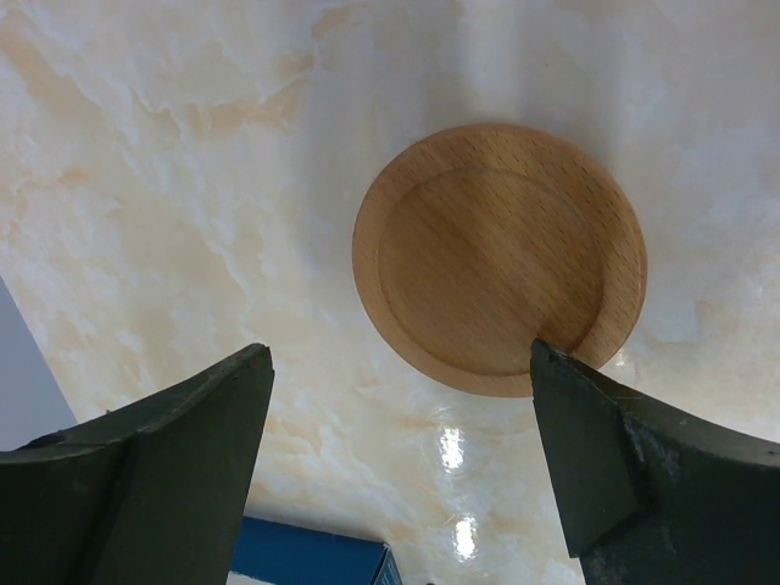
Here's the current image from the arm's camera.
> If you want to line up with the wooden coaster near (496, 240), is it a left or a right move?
right
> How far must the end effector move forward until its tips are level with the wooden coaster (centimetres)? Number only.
2.3
